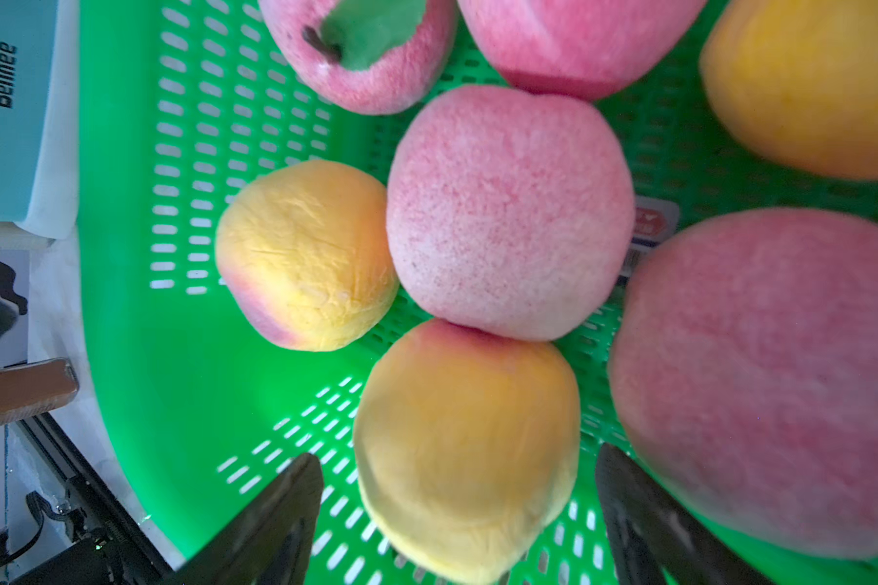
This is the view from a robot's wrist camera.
Fingers up or down in cam image for the yellow-orange peach near (466,404) - up
the green basket near (152,364) distance from fingertips - 13.2 cm
